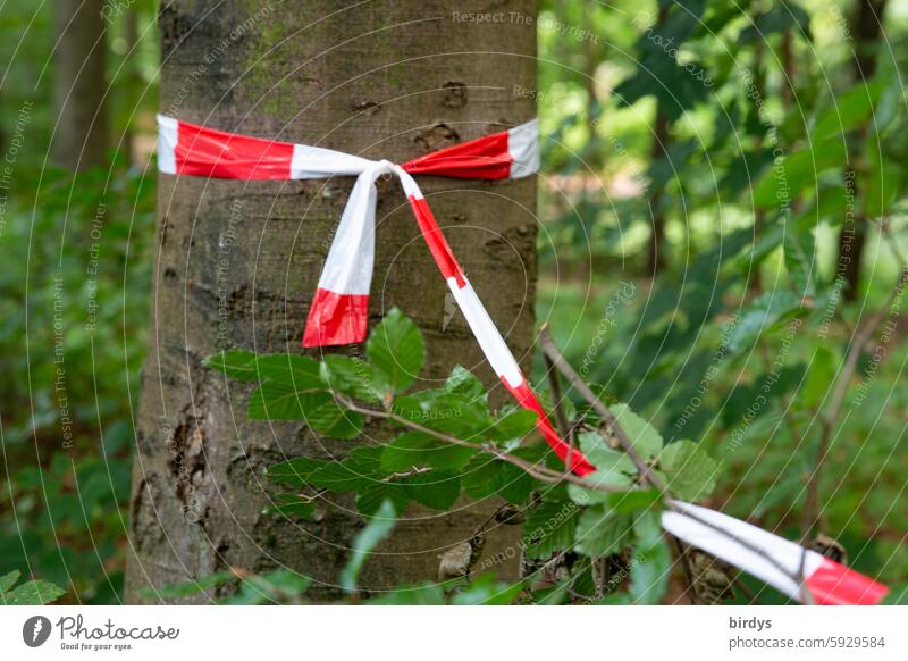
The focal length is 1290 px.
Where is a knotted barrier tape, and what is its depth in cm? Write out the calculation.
Pixel: (356, 279)
Edges: (158, 120), (867, 603)
Size in pixels = sqrt((867 - 158)^2 + (603 - 120)^2) = 858 px
Physical size ≈ 114.1 cm
Depth = focal length * physical size / size in pixels = 1290 * 114.1 / 858 = 171.5 cm
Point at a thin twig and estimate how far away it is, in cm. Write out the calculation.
Pixel: (481, 448)
Edges: (334, 395), (624, 491)
Size in pixels = sqrt((624 - 334)^2 + (491 - 395)^2) = 305 px
Physical size ≈ 32.6 cm
Depth = focal length * physical size / size in pixels = 1290 * 32.6 / 305 = 137.9 cm
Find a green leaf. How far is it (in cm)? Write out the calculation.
Pixel: (798, 173)
Edges: (754, 202), (843, 143)
Size in pixels = sqrt((843 - 754)^2 + (202 - 143)^2) = 107 px
Physical size ≈ 12.9 cm
Depth = focal length * physical size / size in pixels = 1290 * 12.9 / 107 = 155.5 cm
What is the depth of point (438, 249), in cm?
170.5
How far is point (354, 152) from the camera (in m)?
1.735
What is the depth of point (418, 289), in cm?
176.6
